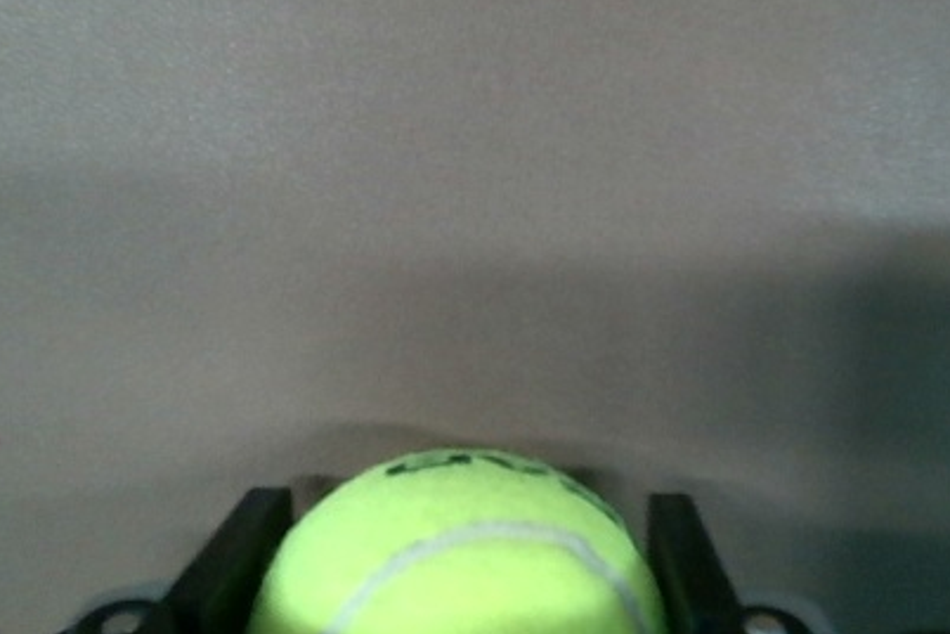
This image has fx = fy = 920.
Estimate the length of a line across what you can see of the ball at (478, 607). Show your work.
Real span ≈ 5.8 cm
Edge pixels: (254, 607), (662, 607)
Apparent span = 662 - 254 = 408 px
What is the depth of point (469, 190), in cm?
16.7
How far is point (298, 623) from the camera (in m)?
0.12
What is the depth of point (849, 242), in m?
0.17
